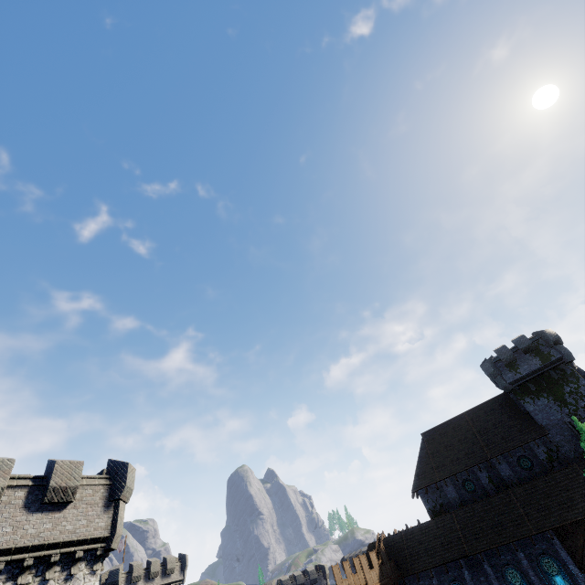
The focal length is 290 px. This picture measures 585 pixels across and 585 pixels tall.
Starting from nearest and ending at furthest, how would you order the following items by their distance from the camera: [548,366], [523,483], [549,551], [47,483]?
[47,483]
[549,551]
[523,483]
[548,366]

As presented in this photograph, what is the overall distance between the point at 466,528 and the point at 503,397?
14682 millimetres

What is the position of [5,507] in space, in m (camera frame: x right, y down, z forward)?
(-12.93, 9.72, 13.20)

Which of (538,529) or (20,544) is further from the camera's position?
(538,529)

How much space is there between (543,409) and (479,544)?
47.2 feet

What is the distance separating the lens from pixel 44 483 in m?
14.6

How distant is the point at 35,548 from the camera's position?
13141 mm

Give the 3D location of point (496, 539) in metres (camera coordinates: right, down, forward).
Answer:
(18.09, 21.90, 25.91)

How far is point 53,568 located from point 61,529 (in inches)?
54.7

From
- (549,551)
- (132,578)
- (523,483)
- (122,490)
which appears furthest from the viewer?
(132,578)

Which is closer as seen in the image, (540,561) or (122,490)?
(122,490)

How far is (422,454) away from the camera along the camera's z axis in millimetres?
36219

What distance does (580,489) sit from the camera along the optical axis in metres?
24.6

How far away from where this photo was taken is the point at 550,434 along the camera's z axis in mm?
28859

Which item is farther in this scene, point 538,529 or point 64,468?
point 538,529

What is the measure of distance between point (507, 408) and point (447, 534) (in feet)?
48.5

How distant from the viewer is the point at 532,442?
29.3 m

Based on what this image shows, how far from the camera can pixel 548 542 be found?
24.2 m

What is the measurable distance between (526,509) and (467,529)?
5.66 m

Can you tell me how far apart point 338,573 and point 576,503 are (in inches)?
837

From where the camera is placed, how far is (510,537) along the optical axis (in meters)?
25.4

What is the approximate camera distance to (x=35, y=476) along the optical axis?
47.7ft

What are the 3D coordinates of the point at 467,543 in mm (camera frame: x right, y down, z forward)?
(16242, 23282, 27141)
